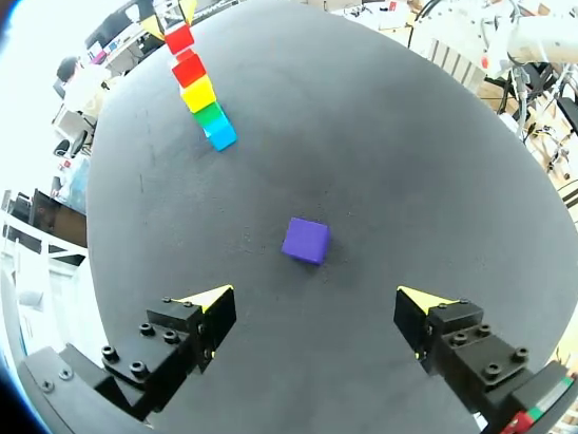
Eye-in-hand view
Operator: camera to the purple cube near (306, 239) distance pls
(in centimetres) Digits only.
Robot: 17.3
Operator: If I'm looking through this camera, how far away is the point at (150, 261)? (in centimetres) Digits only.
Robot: 23.6
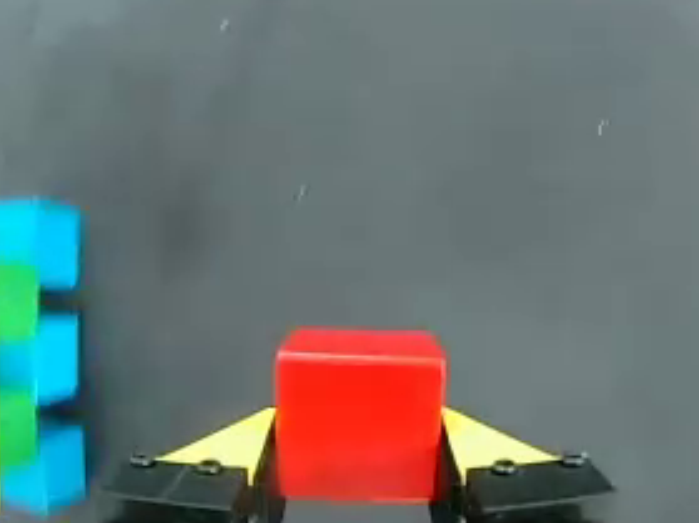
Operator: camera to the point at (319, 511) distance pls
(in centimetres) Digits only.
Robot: 18.7
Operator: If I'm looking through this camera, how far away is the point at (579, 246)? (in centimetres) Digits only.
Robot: 18.2
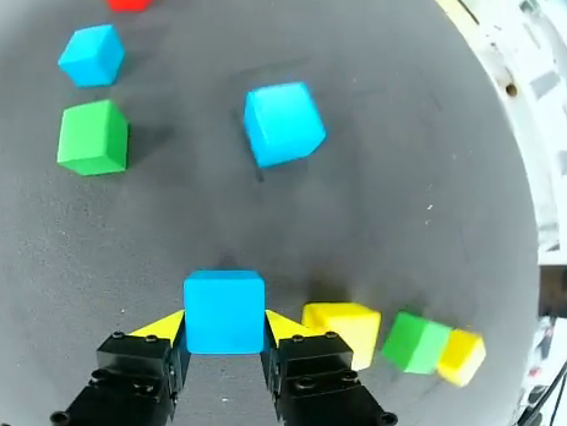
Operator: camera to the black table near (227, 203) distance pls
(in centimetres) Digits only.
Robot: 13.2
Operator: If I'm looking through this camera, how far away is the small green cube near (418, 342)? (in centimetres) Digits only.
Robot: 12.2
